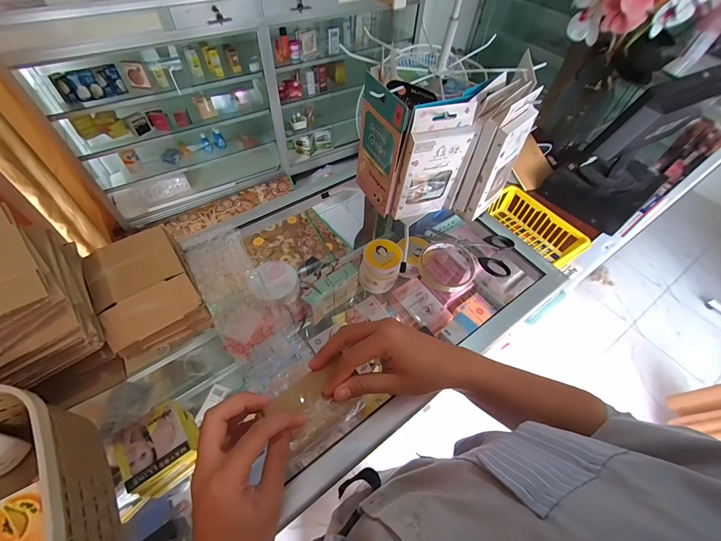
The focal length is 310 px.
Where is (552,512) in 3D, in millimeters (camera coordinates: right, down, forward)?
(117, 148, 191)

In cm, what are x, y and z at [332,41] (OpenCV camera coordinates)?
(-14.6, -117.9, 159.7)

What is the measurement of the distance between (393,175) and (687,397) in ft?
5.347

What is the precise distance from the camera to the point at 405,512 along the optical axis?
22.8 centimetres

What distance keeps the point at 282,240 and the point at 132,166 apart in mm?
783

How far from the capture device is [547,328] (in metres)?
1.810

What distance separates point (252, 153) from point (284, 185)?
38.9cm

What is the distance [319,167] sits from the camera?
1897mm

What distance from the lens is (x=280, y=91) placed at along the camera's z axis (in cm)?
167.2

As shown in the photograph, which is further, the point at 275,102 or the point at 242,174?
the point at 242,174

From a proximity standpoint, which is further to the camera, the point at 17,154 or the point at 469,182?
the point at 17,154

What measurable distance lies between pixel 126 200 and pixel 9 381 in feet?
5.548

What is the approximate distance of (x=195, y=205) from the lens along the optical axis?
1734mm

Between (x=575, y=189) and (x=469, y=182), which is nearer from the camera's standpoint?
(x=469, y=182)

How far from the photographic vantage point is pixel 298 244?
1.758 meters

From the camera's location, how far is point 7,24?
998 mm

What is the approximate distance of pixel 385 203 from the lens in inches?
15.27

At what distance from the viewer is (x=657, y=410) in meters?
1.316

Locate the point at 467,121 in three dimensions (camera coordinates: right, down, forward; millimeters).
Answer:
(111, -154, 323)

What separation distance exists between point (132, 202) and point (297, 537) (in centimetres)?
170.4

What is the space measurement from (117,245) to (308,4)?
5.132 feet

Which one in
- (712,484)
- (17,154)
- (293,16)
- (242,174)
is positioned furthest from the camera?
(242,174)

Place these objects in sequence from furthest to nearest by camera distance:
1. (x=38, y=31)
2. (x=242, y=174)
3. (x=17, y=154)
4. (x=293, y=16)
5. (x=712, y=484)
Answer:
(x=242, y=174) → (x=293, y=16) → (x=38, y=31) → (x=17, y=154) → (x=712, y=484)
